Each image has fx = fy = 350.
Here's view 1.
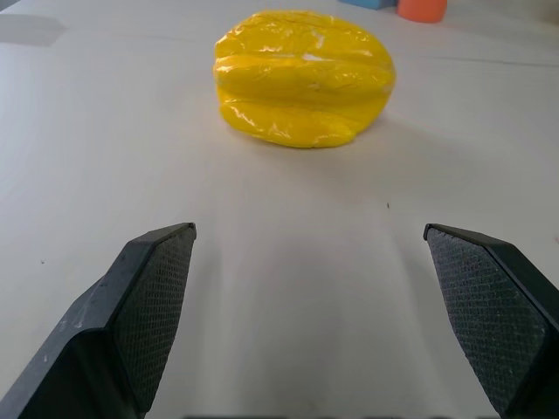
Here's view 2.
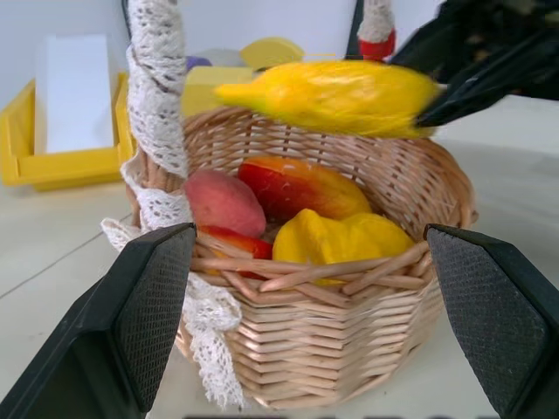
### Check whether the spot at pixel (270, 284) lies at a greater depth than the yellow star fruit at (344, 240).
Nope.

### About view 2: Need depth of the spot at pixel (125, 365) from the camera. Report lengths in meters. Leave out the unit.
0.062

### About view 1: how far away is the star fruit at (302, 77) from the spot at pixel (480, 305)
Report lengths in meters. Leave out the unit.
0.133

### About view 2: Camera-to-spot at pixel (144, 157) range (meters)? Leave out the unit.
0.118

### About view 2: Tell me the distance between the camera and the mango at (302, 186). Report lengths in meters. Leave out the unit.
0.273

